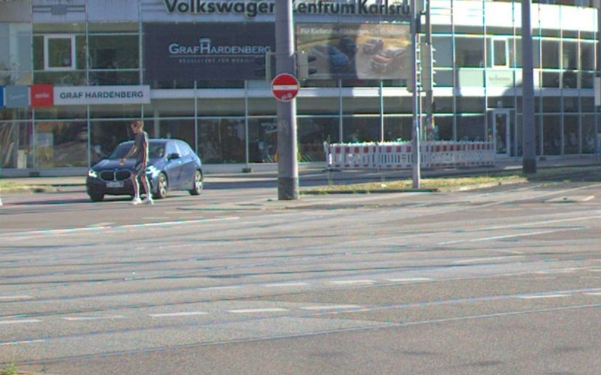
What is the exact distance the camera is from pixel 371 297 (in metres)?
23.1

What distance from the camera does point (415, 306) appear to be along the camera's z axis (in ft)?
73.6

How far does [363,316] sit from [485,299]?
7.73 feet

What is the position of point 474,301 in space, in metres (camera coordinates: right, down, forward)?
(1.54, 1.01, 22.54)

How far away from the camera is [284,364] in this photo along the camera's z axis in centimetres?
1696

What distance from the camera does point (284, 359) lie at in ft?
56.7

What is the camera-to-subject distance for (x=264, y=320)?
2083 cm

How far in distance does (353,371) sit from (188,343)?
237 cm

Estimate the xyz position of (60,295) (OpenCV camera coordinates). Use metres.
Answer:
(-2.27, 1.02, 24.31)

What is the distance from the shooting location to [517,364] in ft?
56.0

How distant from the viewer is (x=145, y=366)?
1689 cm

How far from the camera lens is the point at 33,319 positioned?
21.2 metres

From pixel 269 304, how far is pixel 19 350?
4792 mm

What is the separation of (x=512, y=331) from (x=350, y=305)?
126 inches

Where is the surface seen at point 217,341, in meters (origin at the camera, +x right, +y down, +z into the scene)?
(-0.61, 1.12, 18.64)

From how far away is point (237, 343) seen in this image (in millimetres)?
18587
